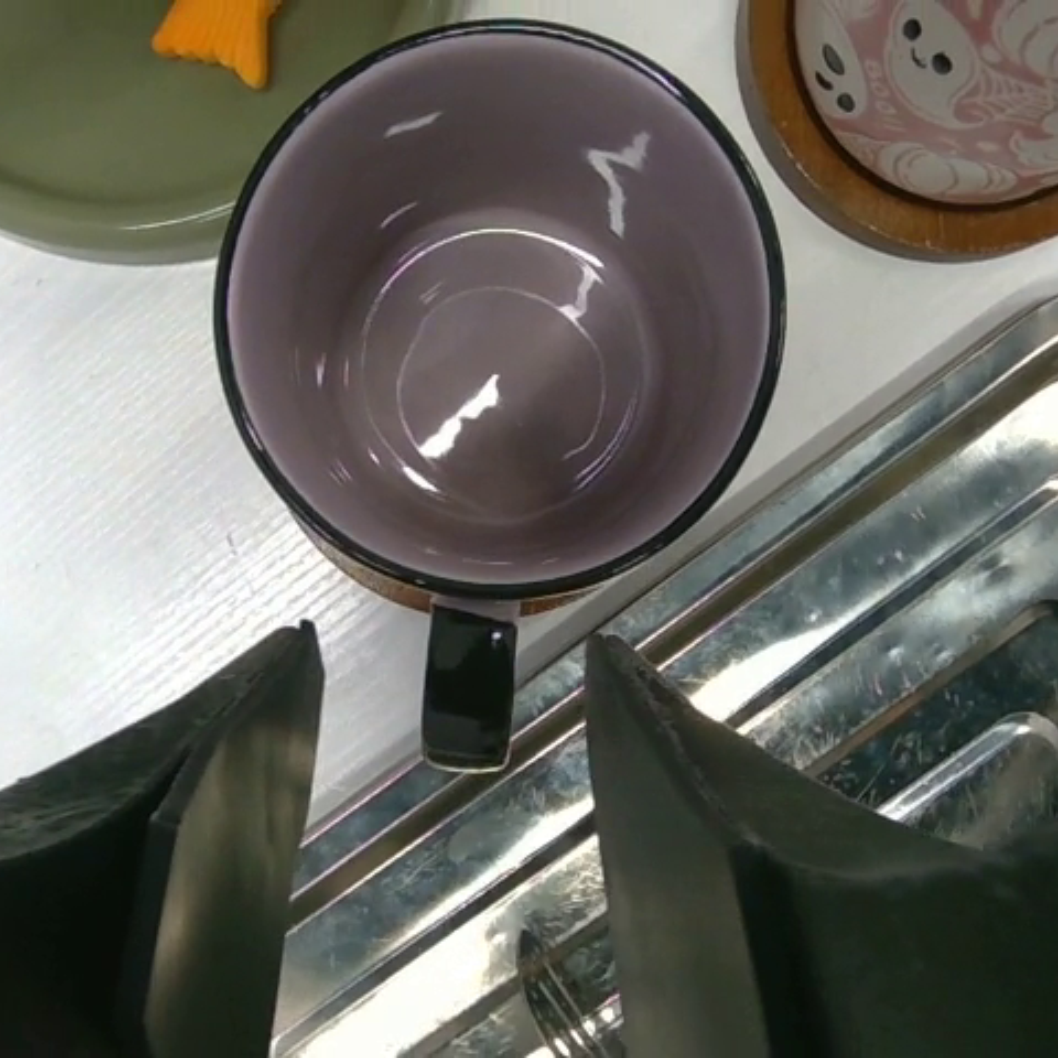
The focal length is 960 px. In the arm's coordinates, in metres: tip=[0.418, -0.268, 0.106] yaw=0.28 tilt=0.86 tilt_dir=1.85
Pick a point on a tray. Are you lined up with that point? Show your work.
Tray: at (1052, 616)
Where the gripper would land, going straight down: (457, 636)
Gap right in the picture: about 0.148 m
Gap up in the picture: about -0.006 m, after correcting for the viewing angle (in raw pixels, the point is above the landing spot)
Picture right, in the arm's axes = (cos(yaw), sin(yaw)) = (cos(0.28), sin(0.28)) = (0.961, 0.276)
Picture up, in the arm's axes = (-sin(yaw), cos(yaw)) = (-0.276, 0.961)
Move = gap right * picture right + gap up * picture up = 0.148 * (0.961, 0.276) + (-0.006) * (-0.276, 0.961) = (0.144, 0.035) m
Goal = tip + move = (0.418, -0.268) + (0.144, 0.035) = (0.562, -0.233) m
Length of the move = sqrt(0.144^2 + 0.035^2) = 0.148 m
Lined up (within 0.02 m)? 0.148 >= 0.02, so no
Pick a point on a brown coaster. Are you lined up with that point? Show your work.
Brown coaster: at (871, 210)
Where the gripper would land, going straight down: (457, 636)
Gap right in the picture: about 0.096 m
Gap up in the picture: about 0.093 m
Picture right, in the arm's axes = (cos(yaw), sin(yaw)) = (cos(0.28), sin(0.28)) = (0.961, 0.276)
Picture up, in the arm's axes = (-sin(yaw), cos(yaw)) = (-0.276, 0.961)
Move = gap right * picture right + gap up * picture up = 0.096 * (0.961, 0.276) + 0.093 * (-0.276, 0.961) = (0.067, 0.116) m
Goal = tip + move = (0.418, -0.268) + (0.067, 0.116) = (0.485, -0.152) m
Length of the move = sqrt(0.067^2 + 0.116^2) = 0.134 m
Lined up (within 0.02 m)? 0.134 >= 0.02, so no
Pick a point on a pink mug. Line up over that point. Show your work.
Pink mug: at (981, 98)
Where the gripper would land, going straight down: (457, 636)
Gap right in the picture: about 0.097 m
Gap up in the picture: about 0.098 m
Picture right, in the arm's axes = (cos(yaw), sin(yaw)) = (cos(0.28), sin(0.28)) = (0.961, 0.276)
Picture up, in the arm's axes = (-sin(yaw), cos(yaw)) = (-0.276, 0.961)
Move = gap right * picture right + gap up * picture up = 0.097 * (0.961, 0.276) + 0.098 * (-0.276, 0.961) = (0.066, 0.121) m
Goal = tip + move = (0.418, -0.268) + (0.066, 0.121) = (0.484, -0.147) m
Length of the move = sqrt(0.066^2 + 0.121^2) = 0.138 m
Lined up to begin with (within 0.02 m)? 0.138 >= 0.02, so no
